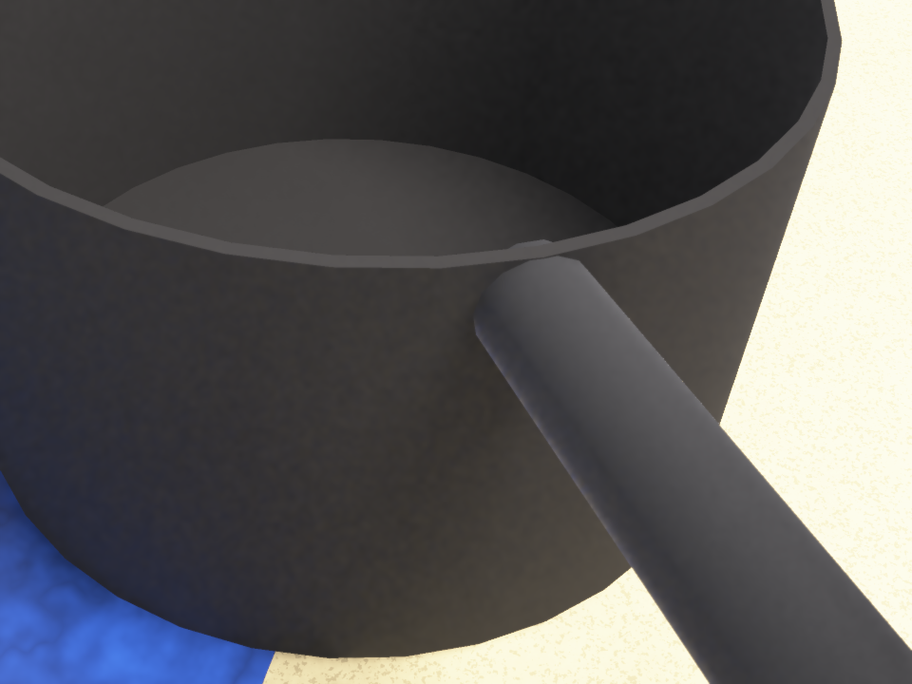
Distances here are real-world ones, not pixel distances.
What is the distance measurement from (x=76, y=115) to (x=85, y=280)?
0.15 metres

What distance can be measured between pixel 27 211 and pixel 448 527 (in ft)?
0.33

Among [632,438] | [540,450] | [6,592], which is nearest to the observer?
[632,438]

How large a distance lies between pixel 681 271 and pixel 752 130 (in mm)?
104

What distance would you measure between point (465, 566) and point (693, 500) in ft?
0.37

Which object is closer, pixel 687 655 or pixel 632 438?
pixel 632 438

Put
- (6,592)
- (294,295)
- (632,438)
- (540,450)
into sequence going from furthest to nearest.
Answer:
(6,592), (540,450), (294,295), (632,438)

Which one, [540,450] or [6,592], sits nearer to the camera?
[540,450]

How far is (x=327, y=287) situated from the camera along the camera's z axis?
22.1 cm

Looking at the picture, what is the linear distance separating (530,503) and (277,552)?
0.169 ft

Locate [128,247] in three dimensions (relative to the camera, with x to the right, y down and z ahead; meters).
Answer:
(-0.054, -0.016, 0.223)

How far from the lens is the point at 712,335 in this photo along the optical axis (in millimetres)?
273

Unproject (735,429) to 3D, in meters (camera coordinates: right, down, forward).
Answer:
(0.074, 0.023, 0.359)

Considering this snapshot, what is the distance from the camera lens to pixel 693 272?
24.8 centimetres

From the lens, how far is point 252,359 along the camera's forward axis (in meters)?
0.23

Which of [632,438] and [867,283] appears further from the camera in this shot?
[867,283]

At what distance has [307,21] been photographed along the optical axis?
0.40 meters

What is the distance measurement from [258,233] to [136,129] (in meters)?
0.05

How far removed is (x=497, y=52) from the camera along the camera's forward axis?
0.41 metres

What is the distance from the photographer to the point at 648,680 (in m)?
0.30

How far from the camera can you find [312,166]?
42.2 cm

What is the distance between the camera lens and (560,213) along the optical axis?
414mm

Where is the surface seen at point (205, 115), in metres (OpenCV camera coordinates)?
(-0.076, -0.068, 0.411)
